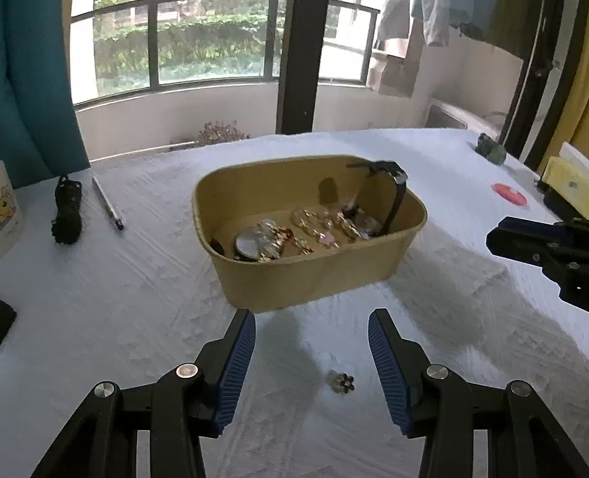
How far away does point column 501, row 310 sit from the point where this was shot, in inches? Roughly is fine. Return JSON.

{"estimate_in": 8}

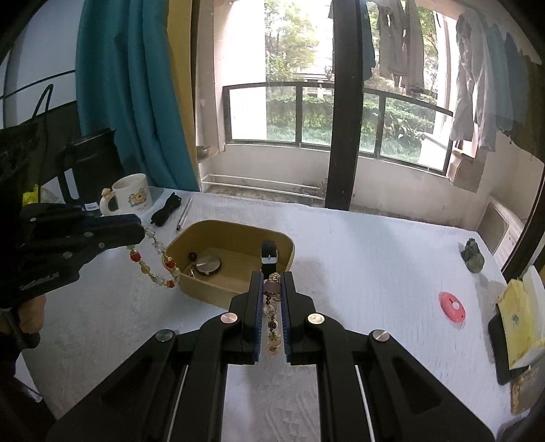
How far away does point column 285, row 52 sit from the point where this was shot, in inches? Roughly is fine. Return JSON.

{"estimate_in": 54}

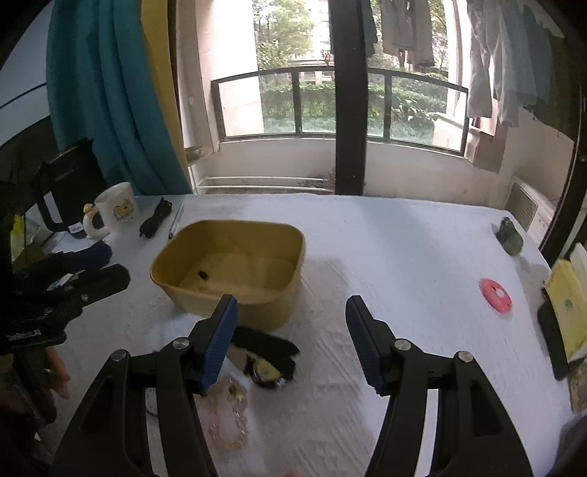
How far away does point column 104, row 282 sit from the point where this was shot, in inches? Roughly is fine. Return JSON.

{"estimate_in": 4}

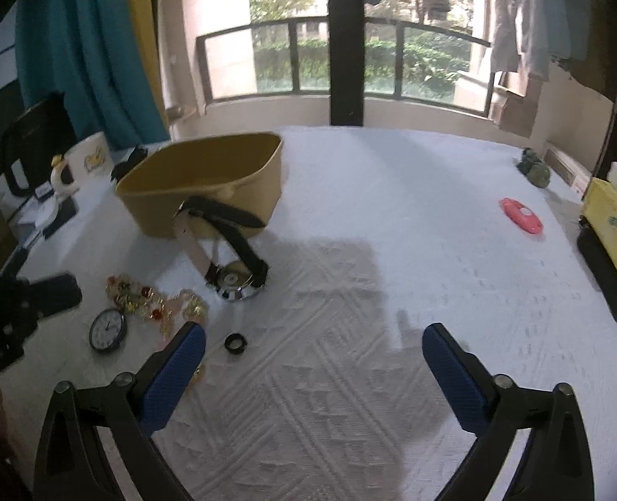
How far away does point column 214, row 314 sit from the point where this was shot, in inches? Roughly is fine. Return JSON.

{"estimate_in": 6}

